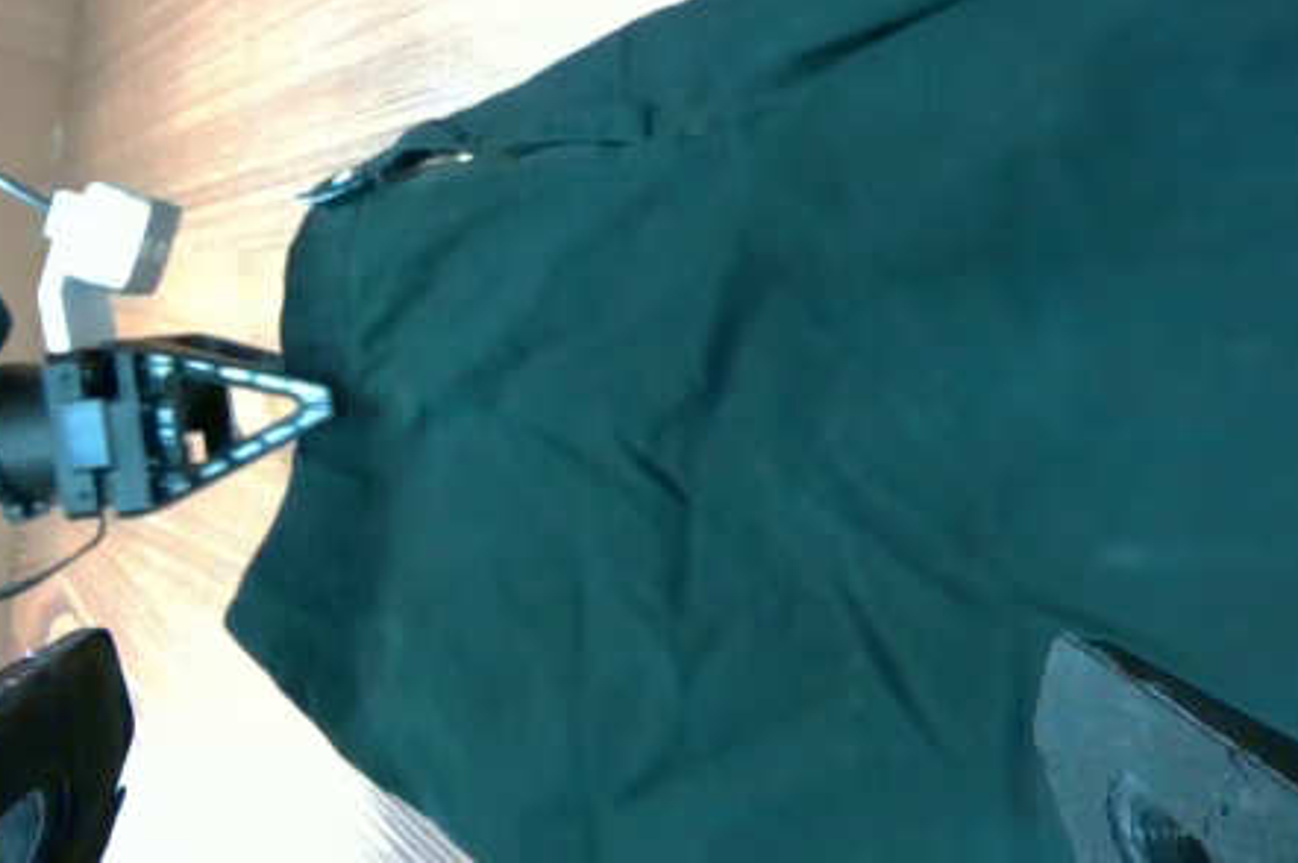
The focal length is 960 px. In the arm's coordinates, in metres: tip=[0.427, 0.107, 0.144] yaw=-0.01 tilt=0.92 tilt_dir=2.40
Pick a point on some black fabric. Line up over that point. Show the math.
Black fabric: pixel (950, 318)
Where the gripper would land: (1105, 566)
Error right in the picture ≈ -0.032 m
Error up in the picture ≈ 0.056 m
Picture right, in the arm's axes = (cos(yaw), sin(yaw)) = (cos(-0.01), sin(-0.01)) = (1.000, -0.010)
Picture up, in the arm's axes = (-sin(yaw), cos(yaw)) = (0.010, 1.000)
Move = error right × picture right + error up × picture up = -0.032 × (1.000, -0.010) + 0.056 × (0.010, 1.000) = (-0.031, 0.056) m
Target = tip + move = (0.427, 0.107) + (-0.031, 0.056) = (0.396, 0.163) m
Length of the move = √((-0.031)² + 0.056²) = 0.064 m
Lined up already (within 0.02 m)? 0.064 ≥ 0.02, so no
